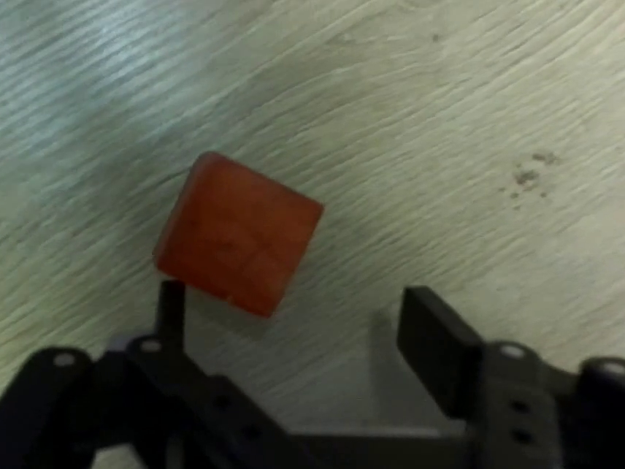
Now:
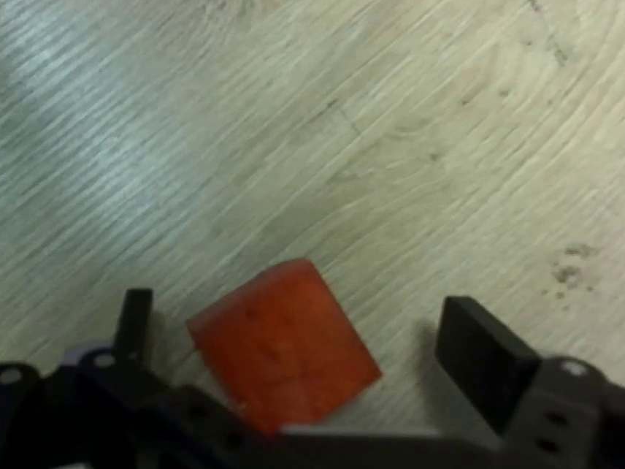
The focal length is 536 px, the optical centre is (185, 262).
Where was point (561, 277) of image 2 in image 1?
[520, 179]
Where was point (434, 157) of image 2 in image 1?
[435, 38]
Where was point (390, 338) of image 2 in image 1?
[350, 204]
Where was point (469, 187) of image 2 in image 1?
[460, 75]
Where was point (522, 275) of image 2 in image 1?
[485, 170]
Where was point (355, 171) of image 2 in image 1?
[355, 36]
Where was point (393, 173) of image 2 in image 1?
[392, 46]
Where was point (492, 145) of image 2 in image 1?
[493, 37]
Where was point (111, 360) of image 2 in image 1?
on the gripper
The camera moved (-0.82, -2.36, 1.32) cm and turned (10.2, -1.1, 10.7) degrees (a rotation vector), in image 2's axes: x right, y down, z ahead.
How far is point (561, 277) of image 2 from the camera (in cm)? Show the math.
In image 1: (520, 179)
Lens distortion: small
Without the rotation = (520, 179) rotated by (-10.2, 1.1, -10.7) degrees = (515, 213)
Parallax in y = 213 - 277 = -64 px
Pixels from centre = 213 - 262 = -49 px
Depth = (focal length * move down - pixels from centre * move ahead) / parallax = (536 * (-2.36) - (-49) * 1.32) / (-64) = (-1264.96 - (-64.68)) / (-64) = -1200.28 / (-64) = 18.8 cm
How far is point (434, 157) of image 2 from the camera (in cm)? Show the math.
In image 1: (435, 38)
Lens distortion: small
Without the rotation = (435, 38) rotated by (-10.2, 1.1, -10.7) degrees = (397, 101)
Parallax in y = 101 - 157 = -56 px
Pixels from centre = 101 - 262 = -161 px
Depth = (focal length * move down - pixels from centre * move ahead) / parallax = (536 * (-2.36) - (-161) * 1.32) / (-56) = (-1264.96 - (-212.52)) / (-56) = -1052.44 / (-56) = 18.8 cm
